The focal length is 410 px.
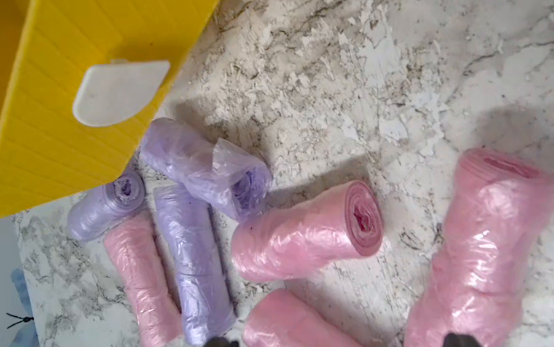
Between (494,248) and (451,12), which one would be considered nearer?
(494,248)

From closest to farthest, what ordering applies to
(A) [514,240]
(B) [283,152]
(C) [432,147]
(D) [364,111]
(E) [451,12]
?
(A) [514,240], (E) [451,12], (C) [432,147], (D) [364,111], (B) [283,152]

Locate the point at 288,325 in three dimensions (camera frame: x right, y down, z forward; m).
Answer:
(0.009, 0.083, 0.258)

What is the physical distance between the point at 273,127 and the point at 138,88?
105 mm

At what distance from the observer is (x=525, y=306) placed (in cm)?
18.6

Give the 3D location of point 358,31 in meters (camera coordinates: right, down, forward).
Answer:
(0.045, -0.072, 0.214)

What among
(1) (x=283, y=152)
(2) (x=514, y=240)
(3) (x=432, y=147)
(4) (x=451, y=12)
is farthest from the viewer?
(1) (x=283, y=152)

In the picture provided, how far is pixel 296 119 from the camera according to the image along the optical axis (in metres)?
0.257

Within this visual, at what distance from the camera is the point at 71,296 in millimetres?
552

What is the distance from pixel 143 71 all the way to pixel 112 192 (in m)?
0.221

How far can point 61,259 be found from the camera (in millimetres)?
550

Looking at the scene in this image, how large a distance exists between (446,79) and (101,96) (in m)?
0.153

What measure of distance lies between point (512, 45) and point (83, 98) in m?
0.179

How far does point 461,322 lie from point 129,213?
0.967 feet

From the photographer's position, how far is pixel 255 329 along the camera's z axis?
26.4 centimetres

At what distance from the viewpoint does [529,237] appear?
0.153 meters

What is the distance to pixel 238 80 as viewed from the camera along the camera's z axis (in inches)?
11.23

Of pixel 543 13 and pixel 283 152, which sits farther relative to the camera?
pixel 283 152

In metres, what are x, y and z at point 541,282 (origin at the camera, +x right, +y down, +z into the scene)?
(0.120, 0.046, 0.179)

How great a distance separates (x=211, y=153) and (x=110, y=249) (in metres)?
0.159

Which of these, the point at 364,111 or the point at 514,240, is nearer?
the point at 514,240

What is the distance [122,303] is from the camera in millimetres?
463

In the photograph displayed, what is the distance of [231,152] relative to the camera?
0.852 feet
